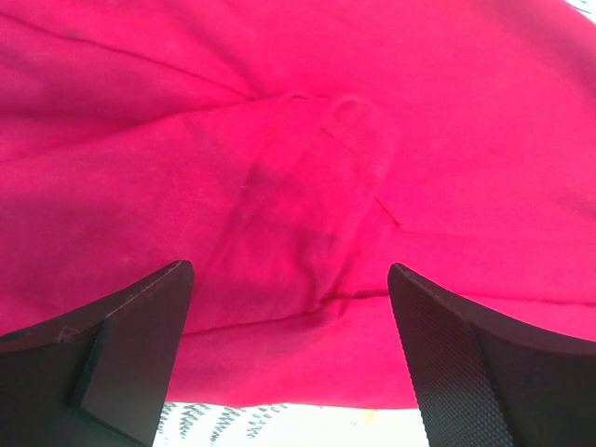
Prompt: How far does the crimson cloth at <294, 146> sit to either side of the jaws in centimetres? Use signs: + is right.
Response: 0.3

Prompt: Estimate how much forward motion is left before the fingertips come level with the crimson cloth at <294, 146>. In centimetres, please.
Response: 4.8

